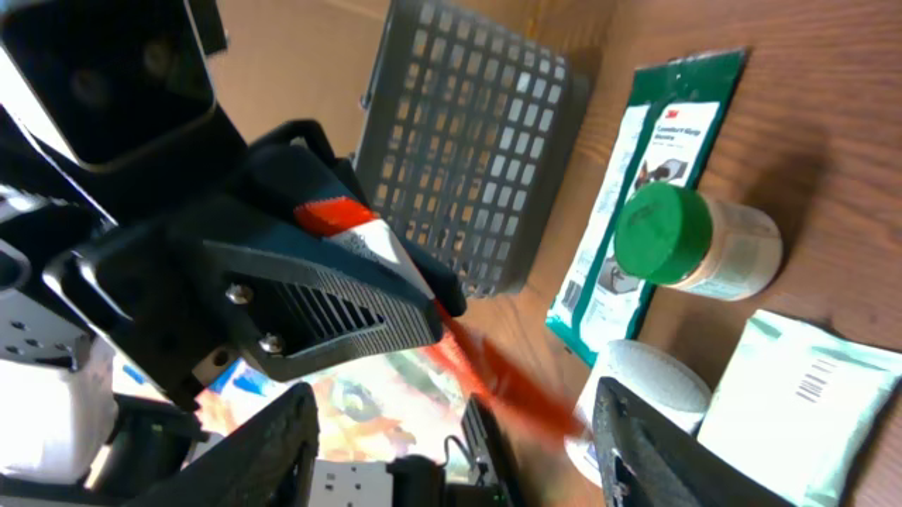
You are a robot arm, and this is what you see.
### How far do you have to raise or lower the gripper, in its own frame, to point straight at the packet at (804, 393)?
The TCP, moving up or down in the tool frame to center on the packet at (804, 393), needs to go 0.10 meters down.

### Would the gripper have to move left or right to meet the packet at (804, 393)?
The packet at (804, 393) lies to the gripper's right.

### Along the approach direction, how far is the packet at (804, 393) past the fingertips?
Projected onto the approach axis, the distance from the fingertips to the packet at (804, 393) comes to 0.12 meters.

